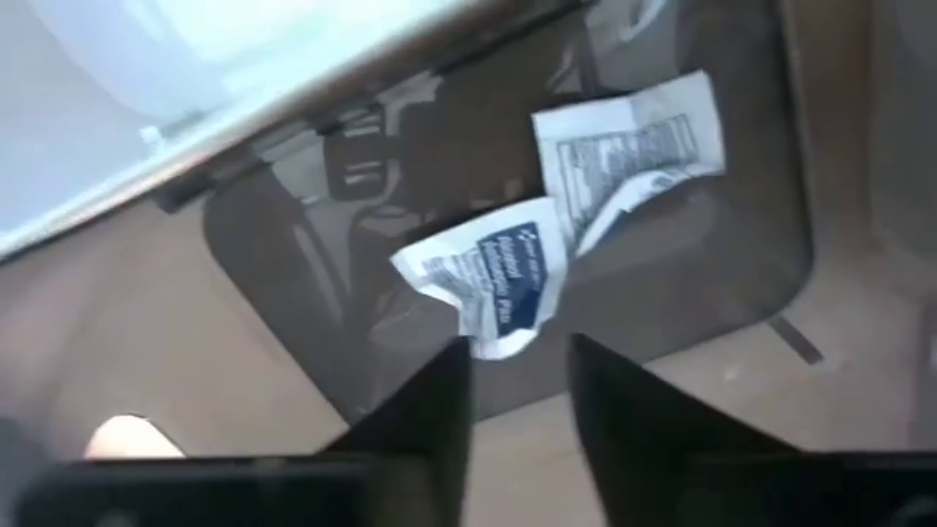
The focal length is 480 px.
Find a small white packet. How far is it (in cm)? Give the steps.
Location: (489, 265)
Endpoints: (468, 221), (520, 350)
Size in pixels = sqrt((520 - 468)^2 + (350 - 221)^2) = 139 px
Real size ≈ 4.4 cm
Distance from the camera = focal length * real size / size in pixels = 480 * 4.4 / 139 = 15.2 cm
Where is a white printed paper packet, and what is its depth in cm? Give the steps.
Location: (617, 138)
Endpoints: (547, 187), (722, 142)
Size in pixels = sqrt((722 - 547)^2 + (187 - 142)^2) = 181 px
Real size ≈ 5.0 cm
Distance from the camera = focal length * real size / size in pixels = 480 * 5.0 / 181 = 13.3 cm
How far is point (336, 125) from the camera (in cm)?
13.0
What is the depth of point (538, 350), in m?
0.17
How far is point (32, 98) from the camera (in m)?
0.12
